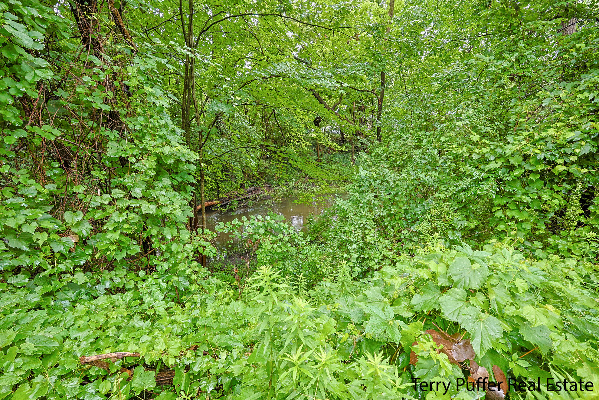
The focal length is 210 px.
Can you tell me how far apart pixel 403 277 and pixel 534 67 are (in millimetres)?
3846

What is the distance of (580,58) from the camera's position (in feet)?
8.20

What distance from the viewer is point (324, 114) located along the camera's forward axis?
188 inches

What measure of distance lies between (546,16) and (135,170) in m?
5.96

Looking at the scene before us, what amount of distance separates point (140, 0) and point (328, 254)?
13.0 feet

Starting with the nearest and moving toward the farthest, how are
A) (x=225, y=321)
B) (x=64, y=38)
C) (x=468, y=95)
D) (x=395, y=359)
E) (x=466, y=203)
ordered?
(x=395, y=359), (x=225, y=321), (x=64, y=38), (x=466, y=203), (x=468, y=95)

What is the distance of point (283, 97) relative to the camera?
160 inches

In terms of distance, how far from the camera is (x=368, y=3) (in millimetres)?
5023

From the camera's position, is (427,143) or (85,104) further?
(427,143)

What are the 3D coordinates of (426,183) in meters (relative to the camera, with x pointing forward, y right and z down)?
(3.31, 2.02, -0.27)

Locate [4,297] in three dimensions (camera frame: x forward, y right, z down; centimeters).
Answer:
(138, -196, 65)

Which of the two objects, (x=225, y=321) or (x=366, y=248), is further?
(x=366, y=248)

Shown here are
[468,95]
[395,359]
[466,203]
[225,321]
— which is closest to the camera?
[395,359]

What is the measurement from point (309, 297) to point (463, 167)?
2.66 metres

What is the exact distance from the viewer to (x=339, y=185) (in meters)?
6.07

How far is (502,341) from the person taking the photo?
855mm

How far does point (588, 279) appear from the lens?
61.7 inches

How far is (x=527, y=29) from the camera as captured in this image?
306 cm

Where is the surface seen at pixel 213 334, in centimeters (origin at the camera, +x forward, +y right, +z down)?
(143, -59, 93)

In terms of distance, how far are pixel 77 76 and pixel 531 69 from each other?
17.7 ft

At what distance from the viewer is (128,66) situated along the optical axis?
204 centimetres

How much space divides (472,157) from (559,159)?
0.73 m

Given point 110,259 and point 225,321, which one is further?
point 110,259
